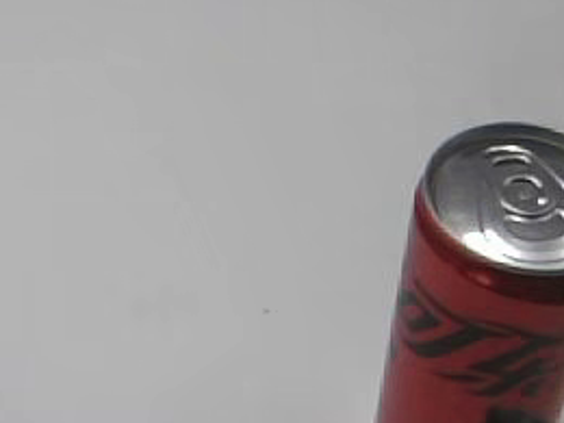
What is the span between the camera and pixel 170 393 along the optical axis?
0.401 meters

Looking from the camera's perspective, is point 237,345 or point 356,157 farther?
point 356,157

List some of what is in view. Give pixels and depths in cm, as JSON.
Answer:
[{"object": "cola", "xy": [493, 328], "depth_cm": 28.4}]

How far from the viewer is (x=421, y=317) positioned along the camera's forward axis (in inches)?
11.86

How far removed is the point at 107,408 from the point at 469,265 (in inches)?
6.85

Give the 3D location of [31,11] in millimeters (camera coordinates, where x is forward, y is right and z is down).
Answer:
(552, -132, -105)

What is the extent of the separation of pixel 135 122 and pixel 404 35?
0.507 ft

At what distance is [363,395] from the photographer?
40.9 cm

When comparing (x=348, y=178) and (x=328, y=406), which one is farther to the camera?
(x=348, y=178)

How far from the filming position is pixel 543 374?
0.975 ft

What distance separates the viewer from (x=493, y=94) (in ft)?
1.764

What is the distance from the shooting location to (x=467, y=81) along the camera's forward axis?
1.781 ft

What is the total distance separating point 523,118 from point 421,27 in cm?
8.1

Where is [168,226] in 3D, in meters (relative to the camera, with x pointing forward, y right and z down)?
(0.457, -0.049, 0.007)

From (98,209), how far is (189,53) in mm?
117

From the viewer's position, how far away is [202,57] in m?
0.538

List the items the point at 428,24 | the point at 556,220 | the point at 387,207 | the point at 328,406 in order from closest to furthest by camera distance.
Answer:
the point at 556,220 → the point at 328,406 → the point at 387,207 → the point at 428,24

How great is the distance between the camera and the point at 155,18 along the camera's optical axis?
0.557m
